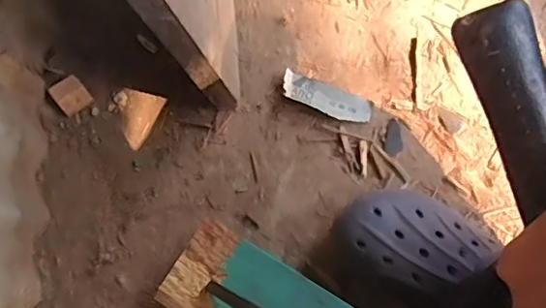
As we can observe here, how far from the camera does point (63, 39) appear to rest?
630mm

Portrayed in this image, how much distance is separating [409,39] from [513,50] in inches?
18.16

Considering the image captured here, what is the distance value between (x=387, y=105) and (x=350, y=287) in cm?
21.1

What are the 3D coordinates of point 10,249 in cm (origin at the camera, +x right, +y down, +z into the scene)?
(-26.2, 9.5, 55.8)

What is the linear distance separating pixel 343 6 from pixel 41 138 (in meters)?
0.39

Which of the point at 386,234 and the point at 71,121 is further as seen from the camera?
the point at 71,121

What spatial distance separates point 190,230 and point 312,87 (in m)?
0.21

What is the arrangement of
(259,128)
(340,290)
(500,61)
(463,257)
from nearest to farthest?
1. (500,61)
2. (463,257)
3. (340,290)
4. (259,128)

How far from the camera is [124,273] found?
596 mm

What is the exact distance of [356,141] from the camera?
2.052 ft

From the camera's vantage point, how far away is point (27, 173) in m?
0.60

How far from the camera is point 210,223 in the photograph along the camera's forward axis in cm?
56.4

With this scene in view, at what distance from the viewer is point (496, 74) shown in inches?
9.07

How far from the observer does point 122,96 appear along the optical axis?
649 millimetres

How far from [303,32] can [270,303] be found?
1.069 ft

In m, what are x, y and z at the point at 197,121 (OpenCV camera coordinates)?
(-0.087, -0.037, 0.642)

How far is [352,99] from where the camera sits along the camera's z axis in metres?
0.64

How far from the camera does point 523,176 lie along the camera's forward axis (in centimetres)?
24.0

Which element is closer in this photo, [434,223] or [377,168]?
[434,223]

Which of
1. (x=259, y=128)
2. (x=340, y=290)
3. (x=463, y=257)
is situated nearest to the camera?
(x=463, y=257)

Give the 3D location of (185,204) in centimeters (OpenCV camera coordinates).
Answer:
(-9.6, 5.6, 61.3)

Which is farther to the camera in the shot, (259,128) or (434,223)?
(259,128)

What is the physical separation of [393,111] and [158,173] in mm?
276
